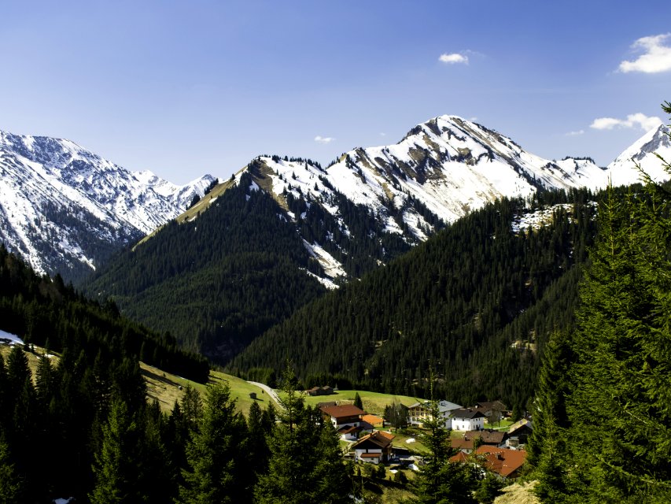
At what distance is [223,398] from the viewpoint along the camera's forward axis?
3104 centimetres

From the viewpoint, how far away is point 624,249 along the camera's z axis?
2169cm

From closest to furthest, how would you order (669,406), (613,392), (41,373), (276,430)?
(669,406), (613,392), (276,430), (41,373)

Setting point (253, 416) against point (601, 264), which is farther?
point (253, 416)

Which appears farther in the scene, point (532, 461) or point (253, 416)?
point (253, 416)

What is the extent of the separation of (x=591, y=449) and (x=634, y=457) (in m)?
5.26

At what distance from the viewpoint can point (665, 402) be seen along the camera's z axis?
36.1ft

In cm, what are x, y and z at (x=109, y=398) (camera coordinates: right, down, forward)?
(-2895, 1879, 6530)

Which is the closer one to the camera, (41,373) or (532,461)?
(532,461)

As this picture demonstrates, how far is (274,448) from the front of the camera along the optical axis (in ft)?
91.7

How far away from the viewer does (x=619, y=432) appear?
1866 cm

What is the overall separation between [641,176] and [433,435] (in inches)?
673

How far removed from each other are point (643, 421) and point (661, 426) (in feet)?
2.89

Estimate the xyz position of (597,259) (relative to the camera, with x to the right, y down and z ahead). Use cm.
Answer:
(1252, 36, 2481)

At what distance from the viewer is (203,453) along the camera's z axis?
2965 centimetres

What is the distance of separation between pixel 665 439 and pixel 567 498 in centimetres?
1589

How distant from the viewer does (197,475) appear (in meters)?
29.1

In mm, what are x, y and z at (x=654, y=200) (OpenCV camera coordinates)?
(9180, -1486, 14990)

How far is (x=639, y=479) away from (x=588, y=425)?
12643 mm

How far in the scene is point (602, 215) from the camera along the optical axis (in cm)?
2554

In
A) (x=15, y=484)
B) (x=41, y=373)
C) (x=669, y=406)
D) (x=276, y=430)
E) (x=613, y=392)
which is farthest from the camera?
(x=41, y=373)

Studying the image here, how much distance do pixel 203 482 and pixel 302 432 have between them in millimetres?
6605

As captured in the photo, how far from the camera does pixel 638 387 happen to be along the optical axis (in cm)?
1744
